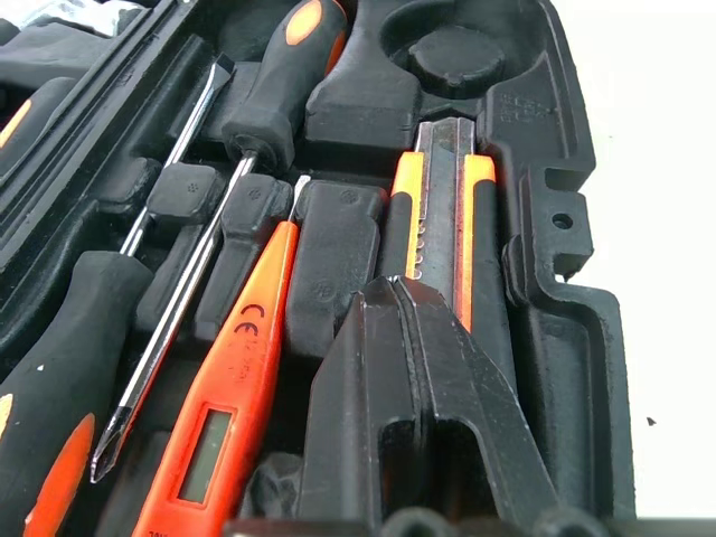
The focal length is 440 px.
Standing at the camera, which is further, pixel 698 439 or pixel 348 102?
pixel 348 102

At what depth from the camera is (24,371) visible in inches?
3.49

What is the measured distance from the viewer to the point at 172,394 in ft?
0.320

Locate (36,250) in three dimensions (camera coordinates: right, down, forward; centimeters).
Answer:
(-7.7, -0.5, 10.6)

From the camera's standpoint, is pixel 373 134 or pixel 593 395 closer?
pixel 593 395

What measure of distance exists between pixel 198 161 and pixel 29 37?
79mm

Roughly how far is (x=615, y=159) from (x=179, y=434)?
0.152 meters

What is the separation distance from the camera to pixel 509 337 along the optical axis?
0.091 metres

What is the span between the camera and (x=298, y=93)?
0.431 feet

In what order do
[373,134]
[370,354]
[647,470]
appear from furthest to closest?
[373,134] > [647,470] > [370,354]

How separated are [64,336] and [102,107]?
7.1 centimetres

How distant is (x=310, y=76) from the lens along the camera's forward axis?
0.445ft

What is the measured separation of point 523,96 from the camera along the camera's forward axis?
4.90 inches

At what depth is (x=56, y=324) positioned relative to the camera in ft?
0.317

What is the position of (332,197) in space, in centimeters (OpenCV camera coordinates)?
(-0.5, -1.9, 11.3)

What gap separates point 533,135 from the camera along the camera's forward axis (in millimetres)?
116

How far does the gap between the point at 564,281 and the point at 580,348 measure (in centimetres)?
1.9

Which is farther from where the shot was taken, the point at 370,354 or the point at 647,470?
the point at 647,470

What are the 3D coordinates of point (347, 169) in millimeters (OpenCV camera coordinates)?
(-2, -30, 131)

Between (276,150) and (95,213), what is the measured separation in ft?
0.167

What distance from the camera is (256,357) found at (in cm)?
8.9

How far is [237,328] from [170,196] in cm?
4.4

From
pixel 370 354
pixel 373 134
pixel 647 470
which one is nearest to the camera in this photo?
pixel 370 354
